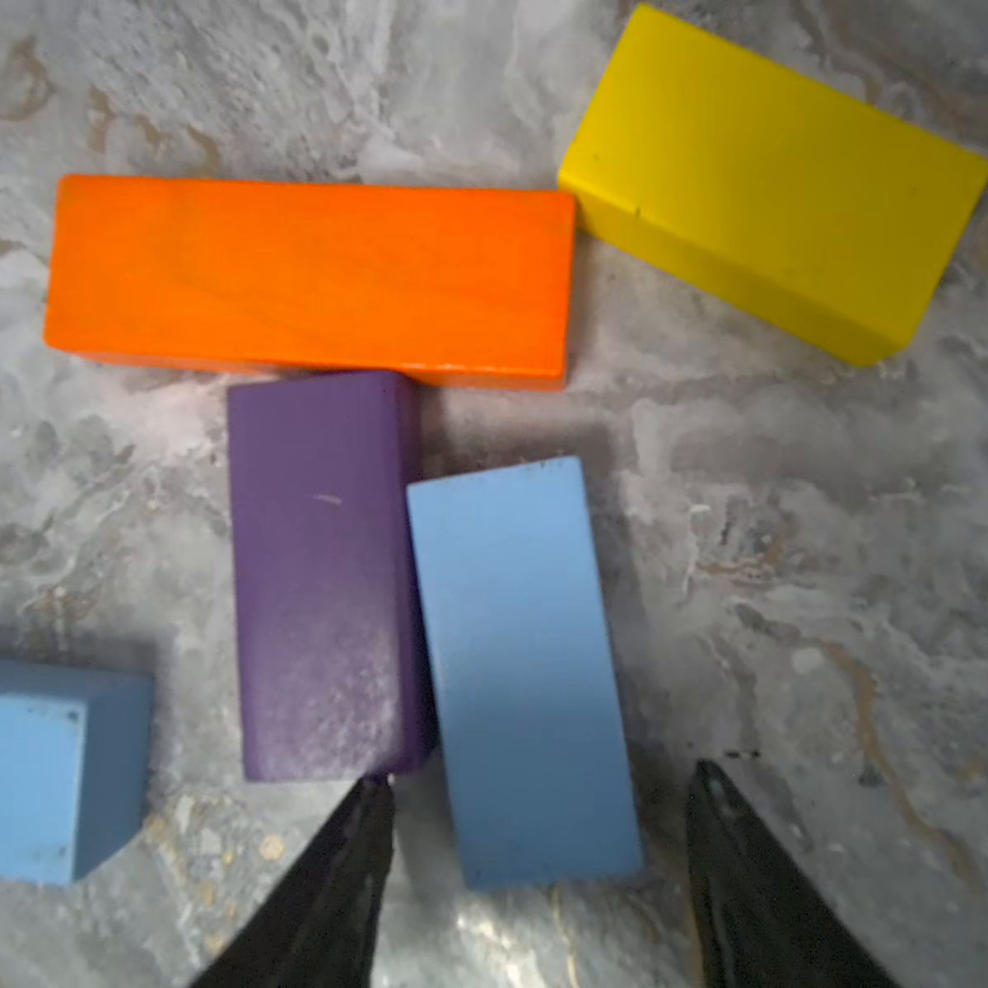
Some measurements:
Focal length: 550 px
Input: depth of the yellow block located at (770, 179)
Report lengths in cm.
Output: 8.7 centimetres.
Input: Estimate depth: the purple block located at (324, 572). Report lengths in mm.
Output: 88 millimetres.
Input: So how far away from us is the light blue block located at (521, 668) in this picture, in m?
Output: 0.085 metres.
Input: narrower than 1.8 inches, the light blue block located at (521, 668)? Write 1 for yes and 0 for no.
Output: 1
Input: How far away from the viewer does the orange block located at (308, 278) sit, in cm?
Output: 9.1 centimetres.
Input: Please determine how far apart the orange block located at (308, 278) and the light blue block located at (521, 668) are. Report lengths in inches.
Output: 2.7 inches.
